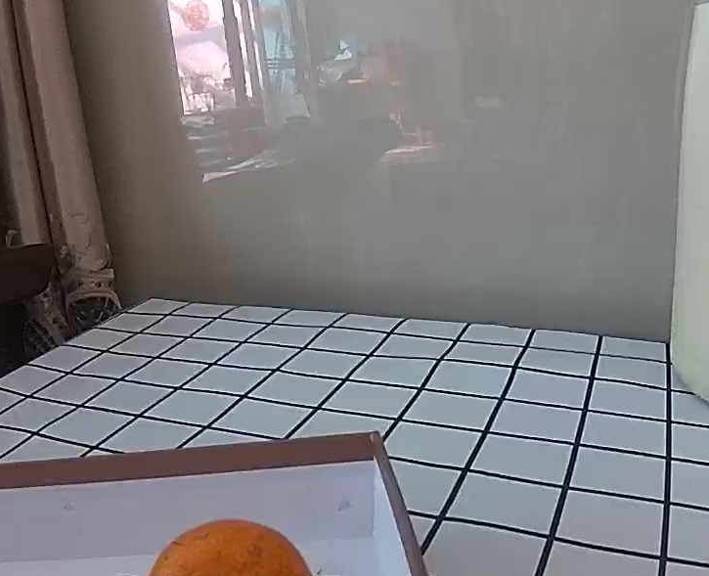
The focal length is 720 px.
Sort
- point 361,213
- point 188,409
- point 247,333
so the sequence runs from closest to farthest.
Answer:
point 188,409
point 247,333
point 361,213

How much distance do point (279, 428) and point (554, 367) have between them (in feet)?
0.570

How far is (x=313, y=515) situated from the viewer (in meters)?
0.266

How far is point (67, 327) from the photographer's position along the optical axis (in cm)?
65.7

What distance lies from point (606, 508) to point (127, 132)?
1.698ft

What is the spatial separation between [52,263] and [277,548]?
54.3 cm

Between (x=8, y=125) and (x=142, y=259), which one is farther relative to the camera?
(x=142, y=259)

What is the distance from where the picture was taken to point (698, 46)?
0.349 metres

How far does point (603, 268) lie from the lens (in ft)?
1.644

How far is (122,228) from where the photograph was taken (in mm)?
663

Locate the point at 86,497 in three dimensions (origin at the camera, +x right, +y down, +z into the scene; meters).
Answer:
(-0.102, 0.079, 0.257)

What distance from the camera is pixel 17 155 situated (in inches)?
23.97

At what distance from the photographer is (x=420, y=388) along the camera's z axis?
1.362ft

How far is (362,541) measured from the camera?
26.8 centimetres

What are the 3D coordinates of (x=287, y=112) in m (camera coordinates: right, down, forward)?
(-0.050, -0.140, 0.570)

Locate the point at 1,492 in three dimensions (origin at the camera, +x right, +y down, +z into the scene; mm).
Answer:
(-137, 77, 253)

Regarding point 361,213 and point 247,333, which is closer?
point 247,333

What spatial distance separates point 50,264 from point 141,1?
0.249 m

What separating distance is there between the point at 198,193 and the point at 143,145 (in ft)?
0.233

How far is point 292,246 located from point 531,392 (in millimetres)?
263

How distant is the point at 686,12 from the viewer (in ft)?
1.415

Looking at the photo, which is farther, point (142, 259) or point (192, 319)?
point (142, 259)

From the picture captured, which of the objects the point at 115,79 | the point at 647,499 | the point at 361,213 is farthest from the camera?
the point at 115,79
